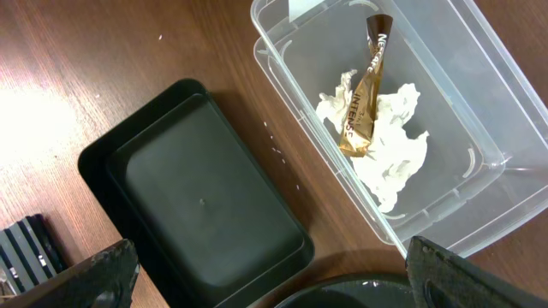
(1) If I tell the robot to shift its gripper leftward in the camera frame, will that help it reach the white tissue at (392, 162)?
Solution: no
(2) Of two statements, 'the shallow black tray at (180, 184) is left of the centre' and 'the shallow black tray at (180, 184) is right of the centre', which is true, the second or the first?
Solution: the first
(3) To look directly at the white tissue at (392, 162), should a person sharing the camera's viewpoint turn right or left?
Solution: right
